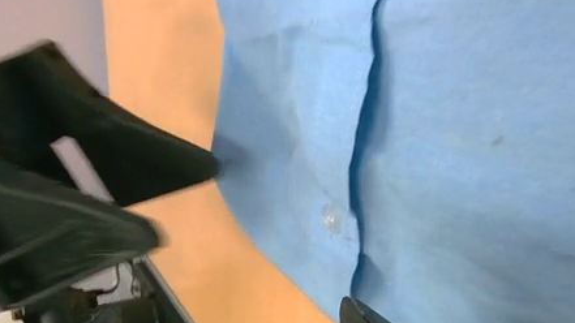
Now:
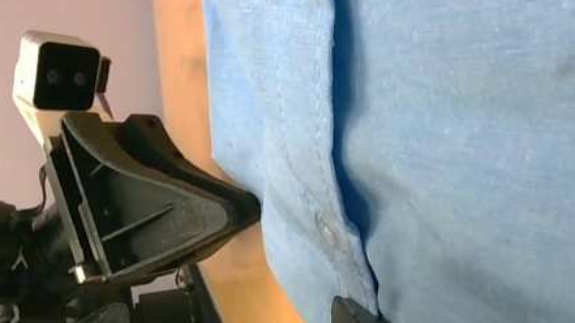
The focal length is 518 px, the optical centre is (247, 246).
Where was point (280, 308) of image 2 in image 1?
[275, 300]
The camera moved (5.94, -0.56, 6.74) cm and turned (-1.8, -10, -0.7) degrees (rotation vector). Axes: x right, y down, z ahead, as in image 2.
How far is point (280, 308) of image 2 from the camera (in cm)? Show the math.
Match in image 1: (275, 300)
Lens distortion: small
Corrected for the turn = (275, 300) rotated by (1.8, 10, 0.7) degrees = (367, 286)
Disparity in x = 367 − 280 = 87 px
Pixels from centre = 367 − 247 = 120 px
Depth = (focal length × move right − pixels from centre × move ahead) / disparity = (518 × 5.94 − 120 × 6.74) / 87 = (3076.92 − 808.8) / 87 = 2268.12 / 87 = 26.1 cm
